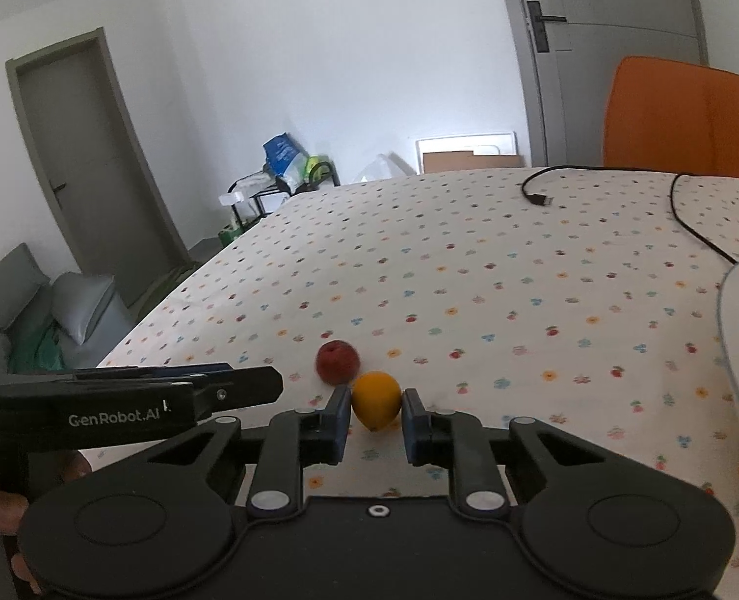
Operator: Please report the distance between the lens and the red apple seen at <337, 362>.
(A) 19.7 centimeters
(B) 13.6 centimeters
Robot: (A)
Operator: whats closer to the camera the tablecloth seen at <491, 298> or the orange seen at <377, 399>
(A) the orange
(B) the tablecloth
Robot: (A)
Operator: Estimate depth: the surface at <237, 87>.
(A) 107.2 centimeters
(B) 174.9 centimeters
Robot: (B)
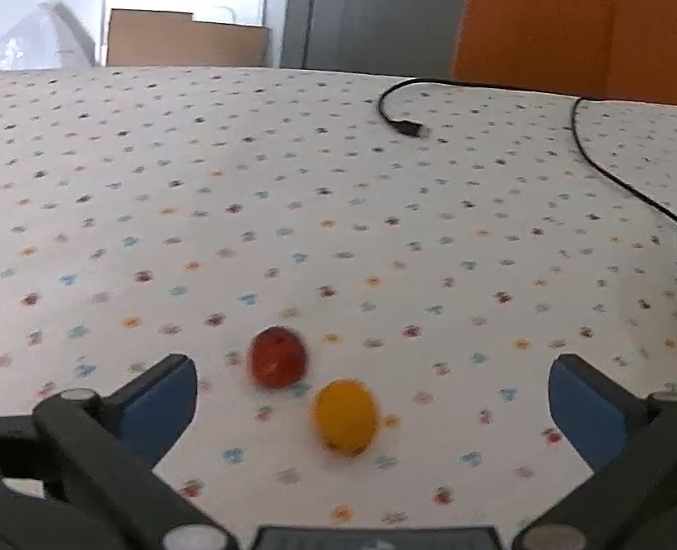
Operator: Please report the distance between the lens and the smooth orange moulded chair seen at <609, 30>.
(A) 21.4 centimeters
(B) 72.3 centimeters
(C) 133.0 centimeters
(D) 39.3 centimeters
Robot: (B)
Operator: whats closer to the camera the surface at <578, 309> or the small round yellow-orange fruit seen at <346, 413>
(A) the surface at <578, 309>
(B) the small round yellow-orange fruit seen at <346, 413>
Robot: (B)
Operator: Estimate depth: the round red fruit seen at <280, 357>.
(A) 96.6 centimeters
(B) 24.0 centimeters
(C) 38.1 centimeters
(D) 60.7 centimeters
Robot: (B)
